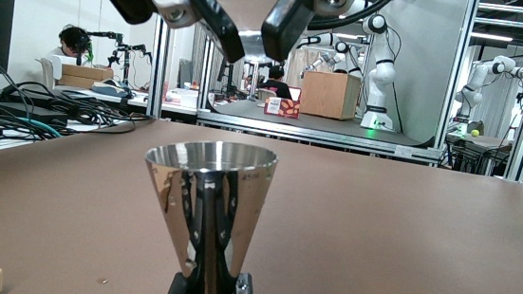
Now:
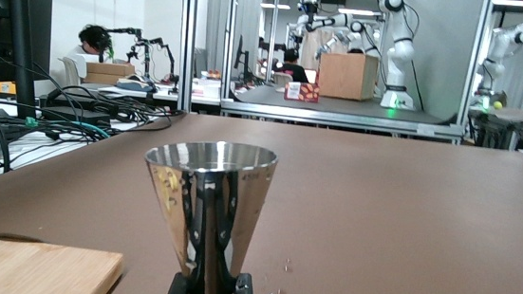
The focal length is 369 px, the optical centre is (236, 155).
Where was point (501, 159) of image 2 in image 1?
[476, 183]
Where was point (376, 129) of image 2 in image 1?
[355, 148]
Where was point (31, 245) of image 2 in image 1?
out of view
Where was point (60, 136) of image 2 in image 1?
[3, 132]
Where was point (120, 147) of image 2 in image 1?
[71, 147]
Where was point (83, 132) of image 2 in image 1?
[30, 129]
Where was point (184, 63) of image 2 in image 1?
[157, 67]
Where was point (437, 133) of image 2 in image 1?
[414, 155]
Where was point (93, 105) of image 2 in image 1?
[50, 103]
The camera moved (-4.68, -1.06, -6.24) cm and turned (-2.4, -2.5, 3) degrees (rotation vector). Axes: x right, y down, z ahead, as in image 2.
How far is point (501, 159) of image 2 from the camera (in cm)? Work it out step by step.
Same point in image 1: (476, 183)
Lens distortion: small
Without the rotation = (476, 183) rotated by (2.4, 2.5, -3) degrees = (500, 155)
Disparity in y = 155 - 159 = -4 px, too small to triangulate
Estimated depth: about 104.5 cm
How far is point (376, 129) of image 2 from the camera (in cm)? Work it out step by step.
Same point in image 1: (355, 148)
Lens distortion: small
Without the rotation = (355, 148) rotated by (2.4, 2.5, -3) degrees = (372, 126)
Disparity in x = 372 - 376 = -4 px, too small to triangulate
Estimated depth: about 179.5 cm
